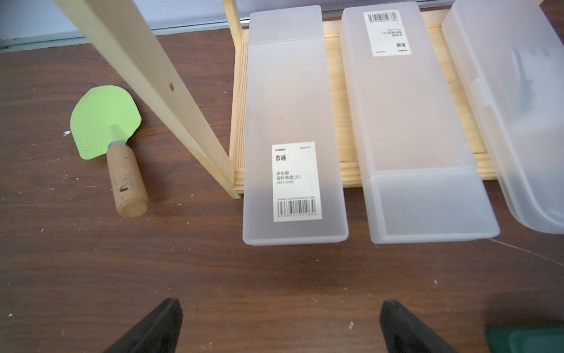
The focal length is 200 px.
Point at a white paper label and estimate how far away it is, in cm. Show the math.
Location: (296, 199)
Edge pixels: (292, 143), (298, 220)
Size in pixels = sqrt((298 - 292)**2 + (220 - 143)**2) = 77 px
Physical size ~ 5.4 cm
Depth = focal length * physical size / size in pixels = 200 * 5.4 / 77 = 14.0 cm
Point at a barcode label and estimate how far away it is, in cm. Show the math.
Location: (374, 16)
Edge pixels: (368, 18), (396, 15)
Size in pixels = sqrt((396 - 368)**2 + (18 - 15)**2) = 28 px
Physical size ~ 2.6 cm
Depth = focal length * physical size / size in pixels = 200 * 2.6 / 28 = 18.6 cm
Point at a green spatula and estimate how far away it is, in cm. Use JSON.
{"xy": [104, 118], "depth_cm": 22.8}
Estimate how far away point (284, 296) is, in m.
0.17
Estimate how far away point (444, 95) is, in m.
0.16
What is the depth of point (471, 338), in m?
0.15
